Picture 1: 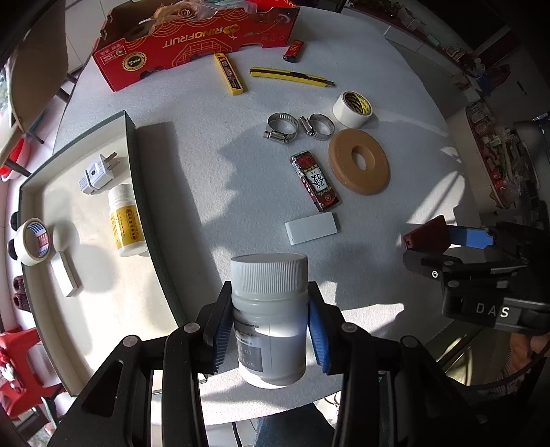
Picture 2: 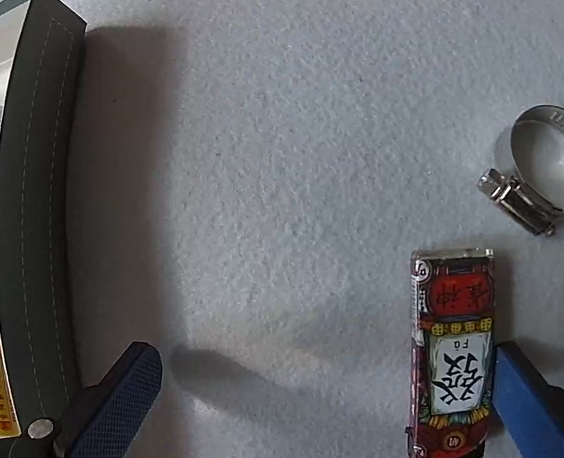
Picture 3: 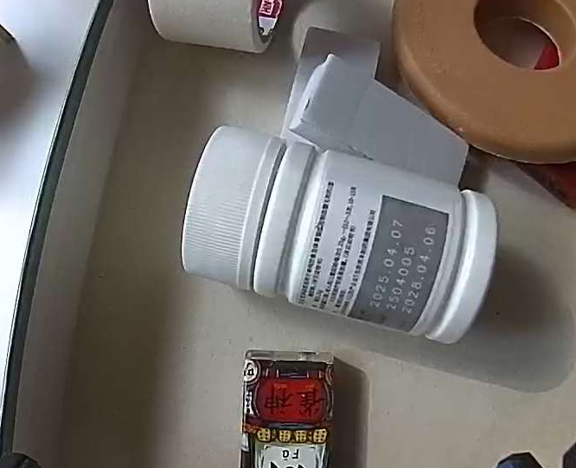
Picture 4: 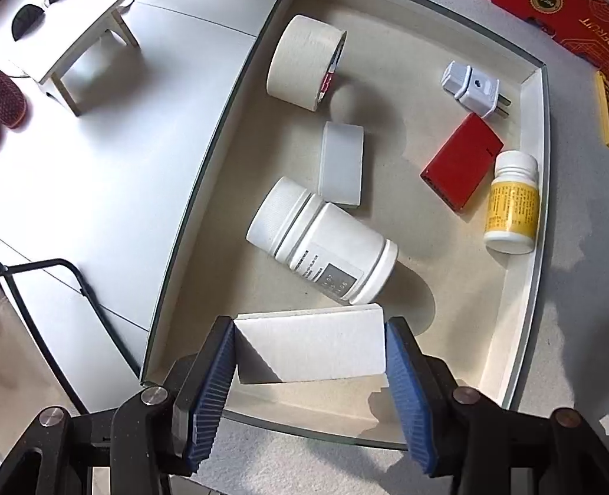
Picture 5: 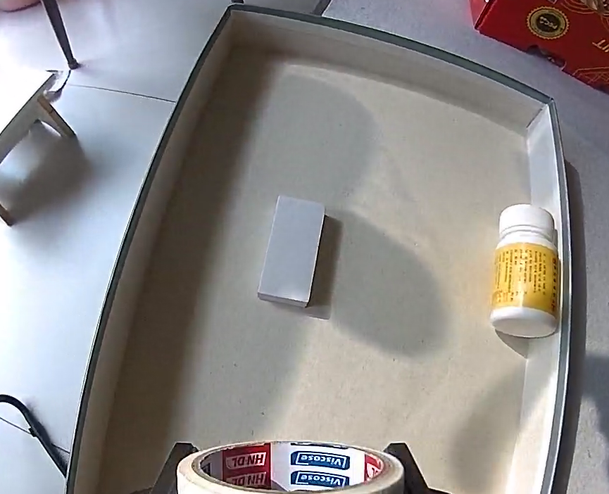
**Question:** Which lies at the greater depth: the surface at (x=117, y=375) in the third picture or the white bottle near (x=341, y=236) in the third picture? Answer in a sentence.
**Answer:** The surface at (x=117, y=375) in the third picture is more distant.

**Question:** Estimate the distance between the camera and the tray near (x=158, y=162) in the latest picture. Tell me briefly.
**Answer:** Around 178 millimetres.

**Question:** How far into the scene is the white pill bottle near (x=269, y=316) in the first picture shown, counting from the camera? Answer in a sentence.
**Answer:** The white pill bottle near (x=269, y=316) in the first picture shown sits about 83 millimetres away.

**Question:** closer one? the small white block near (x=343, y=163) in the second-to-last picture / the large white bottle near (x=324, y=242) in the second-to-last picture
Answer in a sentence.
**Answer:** The large white bottle is nearer.

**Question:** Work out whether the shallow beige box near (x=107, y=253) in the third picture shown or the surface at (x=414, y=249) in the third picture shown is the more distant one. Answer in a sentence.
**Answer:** The shallow beige box near (x=107, y=253) in the third picture shown is further.

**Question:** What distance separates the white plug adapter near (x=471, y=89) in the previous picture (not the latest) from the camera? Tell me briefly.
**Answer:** Looks like 208 millimetres.

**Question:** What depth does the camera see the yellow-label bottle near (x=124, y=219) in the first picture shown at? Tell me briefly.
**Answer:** Depth: 138 millimetres.

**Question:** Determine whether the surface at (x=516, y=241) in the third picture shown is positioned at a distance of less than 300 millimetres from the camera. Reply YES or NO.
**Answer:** YES.

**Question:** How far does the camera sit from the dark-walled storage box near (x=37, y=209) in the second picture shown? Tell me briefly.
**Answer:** 126 millimetres or so.

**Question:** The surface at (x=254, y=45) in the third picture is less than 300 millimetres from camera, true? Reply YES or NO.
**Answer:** YES.

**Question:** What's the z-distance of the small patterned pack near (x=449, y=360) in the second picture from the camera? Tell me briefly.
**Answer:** 109 millimetres from the camera.

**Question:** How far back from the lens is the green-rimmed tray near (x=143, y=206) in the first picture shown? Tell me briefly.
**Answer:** Estimated at 161 millimetres.

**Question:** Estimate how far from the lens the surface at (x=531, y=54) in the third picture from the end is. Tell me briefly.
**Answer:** Roughly 151 millimetres from the viewpoint.

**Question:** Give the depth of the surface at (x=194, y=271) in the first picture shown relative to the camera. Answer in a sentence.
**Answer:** It's roughly 175 millimetres from the lens.

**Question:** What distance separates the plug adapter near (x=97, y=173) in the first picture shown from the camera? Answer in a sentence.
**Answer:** I'd say 153 millimetres.

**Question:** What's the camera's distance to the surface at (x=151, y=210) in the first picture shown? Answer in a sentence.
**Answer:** I'd estimate 173 millimetres.

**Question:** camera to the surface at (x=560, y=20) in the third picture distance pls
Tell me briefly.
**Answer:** Looks like 142 millimetres.

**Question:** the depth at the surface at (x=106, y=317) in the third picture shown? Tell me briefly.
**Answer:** About 140 millimetres from the camera.

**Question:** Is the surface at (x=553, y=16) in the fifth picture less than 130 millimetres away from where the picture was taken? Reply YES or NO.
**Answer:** NO.

